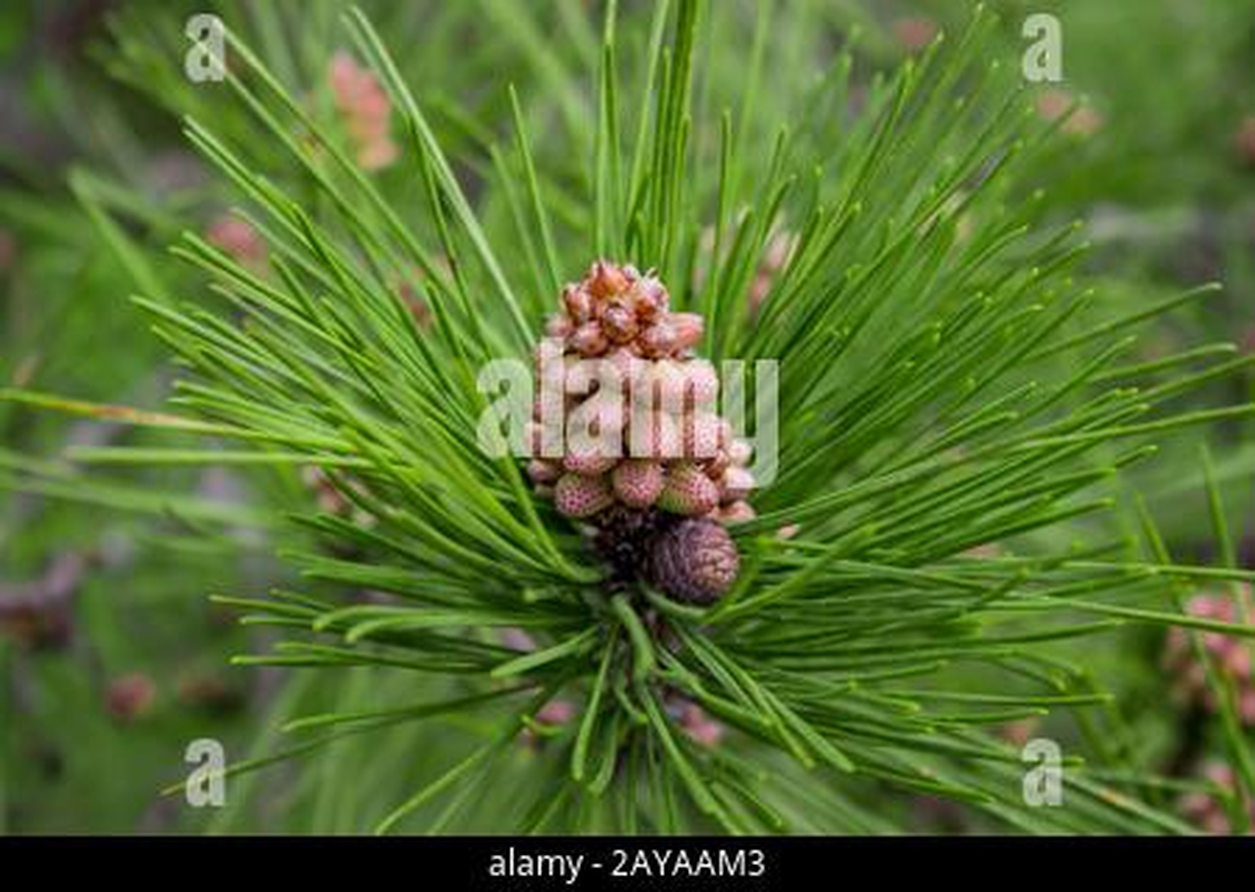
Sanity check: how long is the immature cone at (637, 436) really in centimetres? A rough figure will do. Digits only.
5
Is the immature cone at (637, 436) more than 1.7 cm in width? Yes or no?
yes
